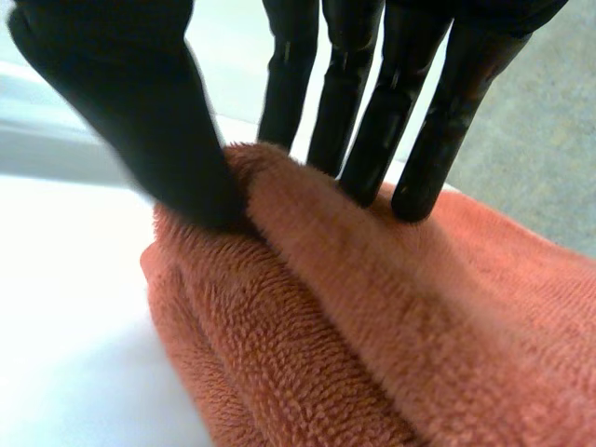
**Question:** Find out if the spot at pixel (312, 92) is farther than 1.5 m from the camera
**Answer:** No

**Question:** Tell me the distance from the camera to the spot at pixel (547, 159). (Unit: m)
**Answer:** Approximately 0.582 m

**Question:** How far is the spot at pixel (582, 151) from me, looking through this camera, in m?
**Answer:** Approximately 0.543 m

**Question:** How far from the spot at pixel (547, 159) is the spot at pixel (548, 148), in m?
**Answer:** Approximately 0.018 m

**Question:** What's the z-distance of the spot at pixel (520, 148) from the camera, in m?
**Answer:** Approximately 0.619 m

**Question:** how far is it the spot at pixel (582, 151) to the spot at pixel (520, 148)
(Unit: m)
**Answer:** Approximately 0.091 m

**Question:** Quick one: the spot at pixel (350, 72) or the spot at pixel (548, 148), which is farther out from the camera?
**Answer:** The spot at pixel (548, 148)

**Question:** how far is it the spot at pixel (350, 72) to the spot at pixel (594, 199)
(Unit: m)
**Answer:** Approximately 0.564 m

